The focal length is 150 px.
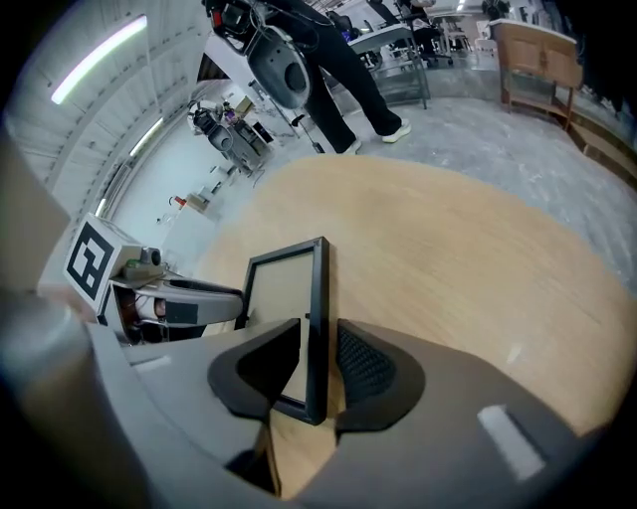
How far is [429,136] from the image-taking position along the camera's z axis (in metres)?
0.745

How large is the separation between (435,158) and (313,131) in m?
2.000

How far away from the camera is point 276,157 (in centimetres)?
214.8

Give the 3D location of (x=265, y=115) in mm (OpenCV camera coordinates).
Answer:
(-871, -2226, 1909)

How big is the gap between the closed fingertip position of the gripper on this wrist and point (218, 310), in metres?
0.091

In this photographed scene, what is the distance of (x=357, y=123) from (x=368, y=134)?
411 millimetres

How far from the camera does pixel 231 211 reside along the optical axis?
6.654ft

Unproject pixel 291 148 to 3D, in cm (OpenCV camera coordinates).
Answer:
(-40.7, -154.1, 199.9)

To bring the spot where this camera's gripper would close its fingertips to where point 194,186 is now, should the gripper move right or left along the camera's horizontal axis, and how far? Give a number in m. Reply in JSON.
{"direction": "left", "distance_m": 4.296}

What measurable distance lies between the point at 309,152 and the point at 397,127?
1.020 m

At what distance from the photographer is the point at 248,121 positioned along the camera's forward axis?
2081 mm

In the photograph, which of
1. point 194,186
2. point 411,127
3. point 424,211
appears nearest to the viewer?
point 424,211

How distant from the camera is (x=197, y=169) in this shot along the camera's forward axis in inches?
156.28

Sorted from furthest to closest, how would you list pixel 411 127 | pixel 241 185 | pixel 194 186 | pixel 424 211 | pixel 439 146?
pixel 194 186
pixel 241 185
pixel 411 127
pixel 439 146
pixel 424 211

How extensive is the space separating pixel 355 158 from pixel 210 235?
8.832ft

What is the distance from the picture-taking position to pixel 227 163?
4.586 meters

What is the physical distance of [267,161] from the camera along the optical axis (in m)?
2.323

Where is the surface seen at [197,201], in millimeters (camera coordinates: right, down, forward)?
(-3958, -1624, 4040)

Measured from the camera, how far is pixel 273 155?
2330 mm

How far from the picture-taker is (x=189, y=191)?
408.6 centimetres

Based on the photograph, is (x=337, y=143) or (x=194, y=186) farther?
(x=194, y=186)

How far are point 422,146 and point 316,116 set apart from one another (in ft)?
2.365

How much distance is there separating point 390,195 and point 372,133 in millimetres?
1408

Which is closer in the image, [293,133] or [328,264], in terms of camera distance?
[328,264]

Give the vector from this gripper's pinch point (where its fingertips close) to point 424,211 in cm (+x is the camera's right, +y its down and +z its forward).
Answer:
(10.3, -8.9, 1.1)

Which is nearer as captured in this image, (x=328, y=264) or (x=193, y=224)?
(x=328, y=264)
